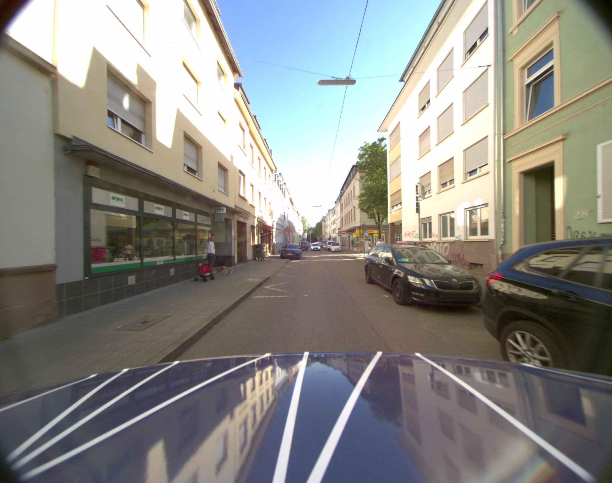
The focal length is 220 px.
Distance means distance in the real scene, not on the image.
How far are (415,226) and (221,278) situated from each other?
487 inches

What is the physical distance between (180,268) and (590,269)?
9.25 metres

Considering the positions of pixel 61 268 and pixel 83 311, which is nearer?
pixel 61 268

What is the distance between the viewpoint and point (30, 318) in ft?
11.7

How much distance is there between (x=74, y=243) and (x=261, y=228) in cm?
1445

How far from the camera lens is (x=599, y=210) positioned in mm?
5078

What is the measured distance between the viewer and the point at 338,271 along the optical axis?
11538 mm

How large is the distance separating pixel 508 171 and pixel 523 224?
6.28ft

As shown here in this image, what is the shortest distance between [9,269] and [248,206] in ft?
42.8

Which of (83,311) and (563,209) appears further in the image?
(563,209)

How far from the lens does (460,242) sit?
1003 centimetres

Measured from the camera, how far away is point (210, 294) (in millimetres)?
6670

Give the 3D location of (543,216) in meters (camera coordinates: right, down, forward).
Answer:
(8.04, -0.83, 7.30)

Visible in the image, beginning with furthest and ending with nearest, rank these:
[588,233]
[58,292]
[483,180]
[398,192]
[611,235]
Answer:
[398,192] > [483,180] > [588,233] > [611,235] > [58,292]

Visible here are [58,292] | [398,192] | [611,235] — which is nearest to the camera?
[58,292]

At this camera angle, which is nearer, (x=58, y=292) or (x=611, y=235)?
(x=58, y=292)

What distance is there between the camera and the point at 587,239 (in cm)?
535

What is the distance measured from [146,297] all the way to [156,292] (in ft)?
1.41

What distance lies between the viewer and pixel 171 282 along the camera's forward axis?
24.3 ft

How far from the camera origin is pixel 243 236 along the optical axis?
625 inches

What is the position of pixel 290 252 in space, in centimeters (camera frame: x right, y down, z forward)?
(-143, 98, 1954)

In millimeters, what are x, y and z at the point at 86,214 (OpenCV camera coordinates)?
(-4670, -567, 4615)

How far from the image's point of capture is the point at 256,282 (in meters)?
8.66
